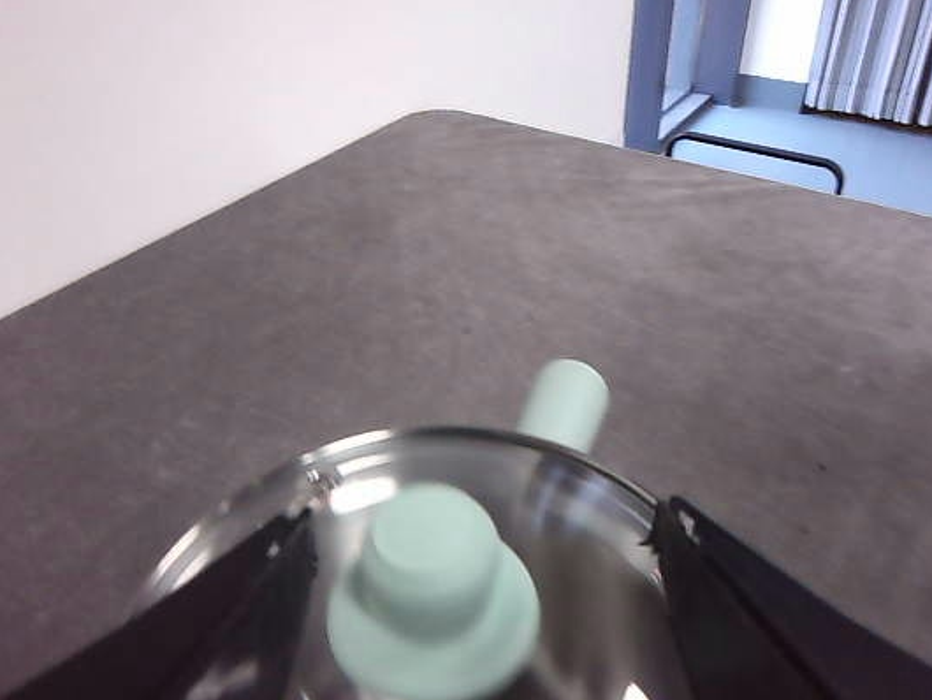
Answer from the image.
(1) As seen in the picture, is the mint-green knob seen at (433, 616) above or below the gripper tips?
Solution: below
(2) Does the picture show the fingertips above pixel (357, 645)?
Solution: yes
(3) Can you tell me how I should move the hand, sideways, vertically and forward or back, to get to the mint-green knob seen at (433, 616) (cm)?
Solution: 1.3 cm to the left, then 4.7 cm down, then 3.6 cm forward
